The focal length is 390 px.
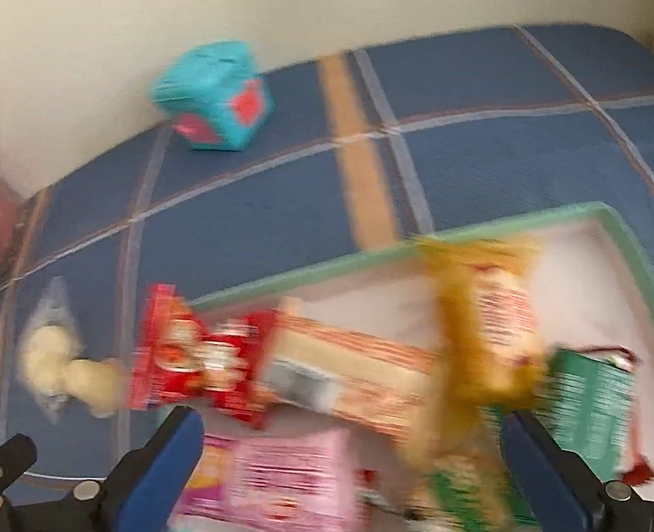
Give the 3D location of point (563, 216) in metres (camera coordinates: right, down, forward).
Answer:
(0.147, -0.034, 0.207)

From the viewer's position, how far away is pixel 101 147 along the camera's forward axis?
0.43 m

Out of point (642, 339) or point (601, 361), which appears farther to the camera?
point (642, 339)

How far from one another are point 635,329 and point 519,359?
10.7 cm

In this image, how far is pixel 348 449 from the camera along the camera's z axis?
0.17 metres

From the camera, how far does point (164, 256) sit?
296mm

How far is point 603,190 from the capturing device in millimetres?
234

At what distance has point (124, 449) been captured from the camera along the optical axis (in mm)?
224

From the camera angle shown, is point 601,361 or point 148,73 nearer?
point 601,361

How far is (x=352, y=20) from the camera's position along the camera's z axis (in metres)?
0.37

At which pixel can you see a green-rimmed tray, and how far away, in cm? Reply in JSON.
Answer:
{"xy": [620, 231], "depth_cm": 18.7}

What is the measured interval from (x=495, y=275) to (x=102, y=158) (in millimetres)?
474

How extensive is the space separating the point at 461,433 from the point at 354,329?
3.63 inches

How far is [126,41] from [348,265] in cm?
36.4

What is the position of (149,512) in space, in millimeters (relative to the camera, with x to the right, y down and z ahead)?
(-41, 54, 66)

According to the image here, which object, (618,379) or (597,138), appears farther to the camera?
(597,138)

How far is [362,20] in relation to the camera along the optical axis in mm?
368

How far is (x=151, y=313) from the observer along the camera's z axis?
0.21m
